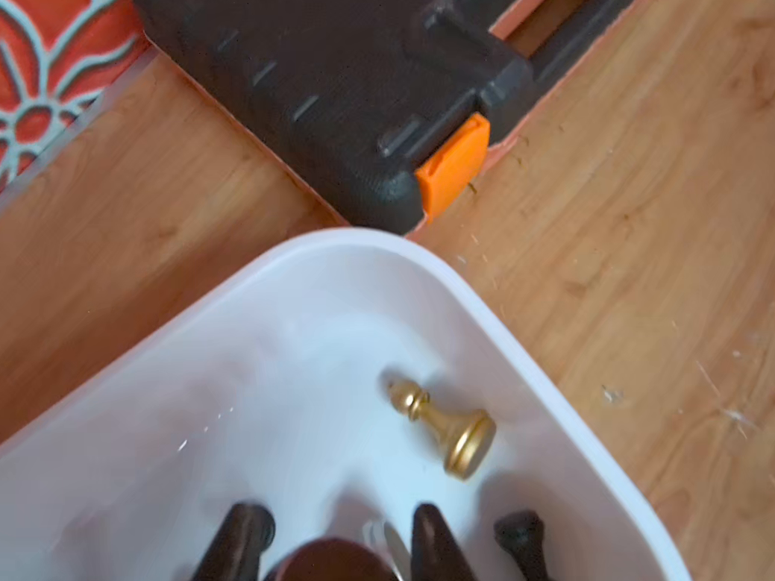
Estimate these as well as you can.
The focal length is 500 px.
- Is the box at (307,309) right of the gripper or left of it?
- left
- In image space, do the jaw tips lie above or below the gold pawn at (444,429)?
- below
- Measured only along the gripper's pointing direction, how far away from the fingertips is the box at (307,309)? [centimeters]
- about 9.9 cm
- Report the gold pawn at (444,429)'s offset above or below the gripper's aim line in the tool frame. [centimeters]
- down by 4.8 cm
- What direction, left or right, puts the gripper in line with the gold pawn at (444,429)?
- right
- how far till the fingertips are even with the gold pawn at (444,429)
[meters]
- about 0.069 m
